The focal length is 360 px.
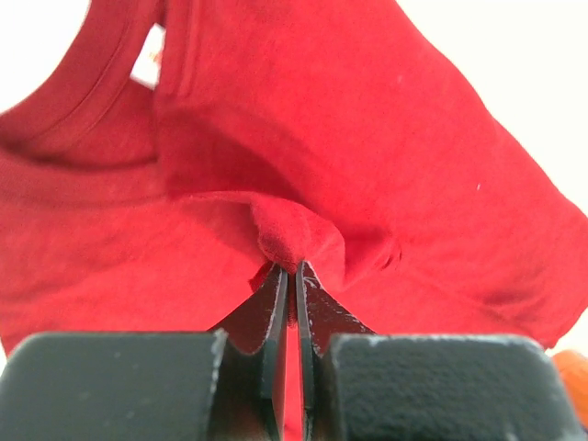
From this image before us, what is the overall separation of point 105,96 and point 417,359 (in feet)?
0.632

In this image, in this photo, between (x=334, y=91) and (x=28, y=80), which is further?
(x=334, y=91)

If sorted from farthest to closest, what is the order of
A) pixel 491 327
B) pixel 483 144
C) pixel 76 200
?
pixel 491 327 → pixel 483 144 → pixel 76 200

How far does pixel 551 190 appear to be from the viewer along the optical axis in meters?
0.340

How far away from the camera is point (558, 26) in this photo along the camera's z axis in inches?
10.27

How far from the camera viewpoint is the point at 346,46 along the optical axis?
0.673 feet

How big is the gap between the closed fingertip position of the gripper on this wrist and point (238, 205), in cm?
8.8

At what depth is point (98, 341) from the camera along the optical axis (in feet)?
0.106

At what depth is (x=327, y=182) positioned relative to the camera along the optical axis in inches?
9.56

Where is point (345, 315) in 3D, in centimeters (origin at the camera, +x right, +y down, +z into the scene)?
(1.3, 2.1, 8.7)

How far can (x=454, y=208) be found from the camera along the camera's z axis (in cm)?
29.9

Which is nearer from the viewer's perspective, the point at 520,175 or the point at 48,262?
the point at 48,262

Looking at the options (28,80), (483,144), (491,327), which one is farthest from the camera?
(491,327)

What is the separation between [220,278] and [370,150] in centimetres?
13.5

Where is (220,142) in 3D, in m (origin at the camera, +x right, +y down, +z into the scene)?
(-0.040, -0.050, 0.204)

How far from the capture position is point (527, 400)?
28mm

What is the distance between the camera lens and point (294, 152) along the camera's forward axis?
8.81 inches

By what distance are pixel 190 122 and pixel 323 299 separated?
0.137m

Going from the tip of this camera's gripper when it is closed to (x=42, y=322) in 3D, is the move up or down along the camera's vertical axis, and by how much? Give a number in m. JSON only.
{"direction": "down", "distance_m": 0.038}

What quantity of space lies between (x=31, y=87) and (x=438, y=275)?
0.323 m

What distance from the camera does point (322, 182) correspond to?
24.1 cm

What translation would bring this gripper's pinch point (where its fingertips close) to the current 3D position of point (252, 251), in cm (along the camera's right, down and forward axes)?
(-2.5, -0.2, 9.6)

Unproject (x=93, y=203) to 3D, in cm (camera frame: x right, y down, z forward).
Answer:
(-10.7, -1.4, 19.2)

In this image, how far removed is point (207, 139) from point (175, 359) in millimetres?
184

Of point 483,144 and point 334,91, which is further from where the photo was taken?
point 483,144

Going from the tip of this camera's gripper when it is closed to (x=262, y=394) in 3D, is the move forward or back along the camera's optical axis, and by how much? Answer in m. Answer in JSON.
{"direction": "back", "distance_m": 0.097}

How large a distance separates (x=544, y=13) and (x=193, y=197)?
281mm
